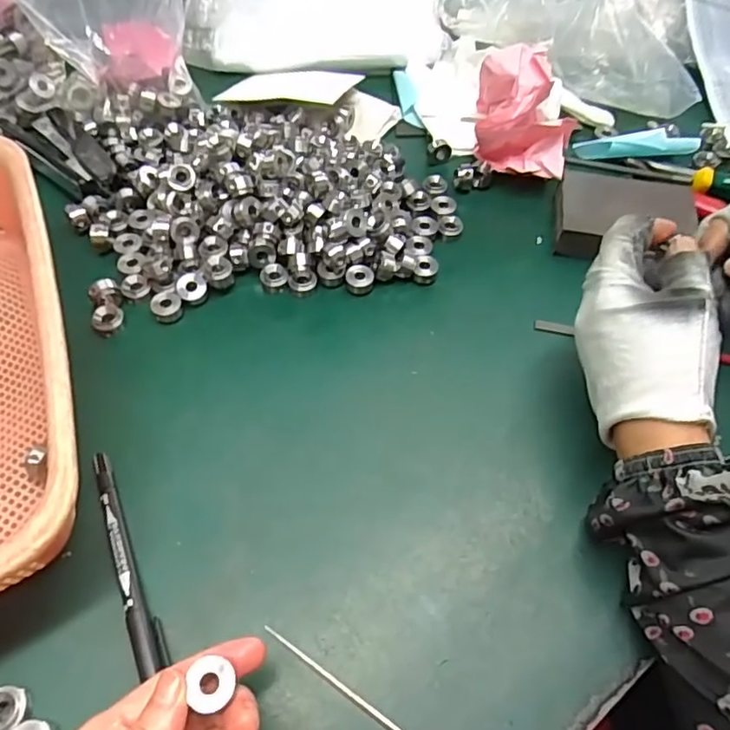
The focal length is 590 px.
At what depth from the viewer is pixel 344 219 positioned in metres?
0.406

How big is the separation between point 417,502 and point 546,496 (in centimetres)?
7.2

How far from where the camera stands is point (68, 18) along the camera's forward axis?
0.471 m

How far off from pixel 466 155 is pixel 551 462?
269 mm

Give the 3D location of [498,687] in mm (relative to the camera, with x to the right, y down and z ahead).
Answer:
(63, 151, 278)

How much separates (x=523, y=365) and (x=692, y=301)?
0.392 feet

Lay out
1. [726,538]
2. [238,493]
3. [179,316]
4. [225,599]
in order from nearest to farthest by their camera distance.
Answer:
[726,538] → [225,599] → [238,493] → [179,316]

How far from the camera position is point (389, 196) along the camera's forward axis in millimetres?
433

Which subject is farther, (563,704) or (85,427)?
(85,427)

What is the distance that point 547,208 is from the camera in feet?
1.525

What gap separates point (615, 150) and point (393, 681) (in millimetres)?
419

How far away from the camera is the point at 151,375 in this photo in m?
0.370

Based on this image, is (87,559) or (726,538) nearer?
(726,538)

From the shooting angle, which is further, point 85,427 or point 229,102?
point 229,102

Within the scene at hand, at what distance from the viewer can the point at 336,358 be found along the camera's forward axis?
38.3cm

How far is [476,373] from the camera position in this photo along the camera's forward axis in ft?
1.243

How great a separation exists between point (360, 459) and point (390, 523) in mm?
41

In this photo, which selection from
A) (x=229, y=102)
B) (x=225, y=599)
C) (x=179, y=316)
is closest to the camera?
(x=225, y=599)

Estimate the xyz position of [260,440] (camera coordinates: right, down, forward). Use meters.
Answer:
(-0.061, 0.044, 0.348)

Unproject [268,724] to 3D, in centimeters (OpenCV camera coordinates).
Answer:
(-4.4, 16.2, 26.8)

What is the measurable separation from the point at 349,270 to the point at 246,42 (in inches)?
11.33

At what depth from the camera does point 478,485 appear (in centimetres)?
33.9

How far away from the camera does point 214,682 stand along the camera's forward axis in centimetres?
23.3
